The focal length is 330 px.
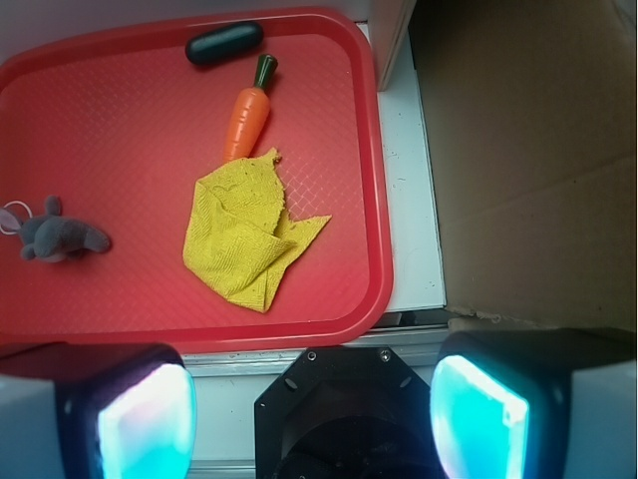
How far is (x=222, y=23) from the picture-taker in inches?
12.37

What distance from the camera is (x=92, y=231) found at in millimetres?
298

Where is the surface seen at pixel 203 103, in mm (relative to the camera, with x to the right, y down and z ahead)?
(-98, -139, 320)

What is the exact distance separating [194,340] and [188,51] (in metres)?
0.273

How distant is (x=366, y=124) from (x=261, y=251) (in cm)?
15.4

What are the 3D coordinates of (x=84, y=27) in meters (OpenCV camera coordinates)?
(-0.229, -0.227, 0.315)

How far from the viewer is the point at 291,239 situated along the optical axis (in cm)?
30.1

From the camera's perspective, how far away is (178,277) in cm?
30.4

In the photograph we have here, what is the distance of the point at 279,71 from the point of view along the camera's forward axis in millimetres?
321

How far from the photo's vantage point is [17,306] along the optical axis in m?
0.307

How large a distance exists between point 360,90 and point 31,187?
0.344m

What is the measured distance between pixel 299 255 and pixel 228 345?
0.102m

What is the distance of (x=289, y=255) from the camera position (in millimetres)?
300

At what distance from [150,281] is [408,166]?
0.880ft

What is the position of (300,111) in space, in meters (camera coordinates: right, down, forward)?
(-0.002, -0.129, 0.318)

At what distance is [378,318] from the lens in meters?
0.292

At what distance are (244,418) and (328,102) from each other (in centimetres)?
31.2

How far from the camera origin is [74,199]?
0.313m
